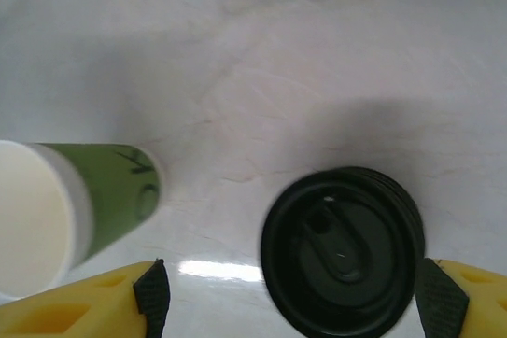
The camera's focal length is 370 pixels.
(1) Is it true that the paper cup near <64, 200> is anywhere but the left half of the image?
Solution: no
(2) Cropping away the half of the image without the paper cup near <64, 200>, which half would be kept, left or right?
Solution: left
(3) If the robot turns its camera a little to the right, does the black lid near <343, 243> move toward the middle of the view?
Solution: yes
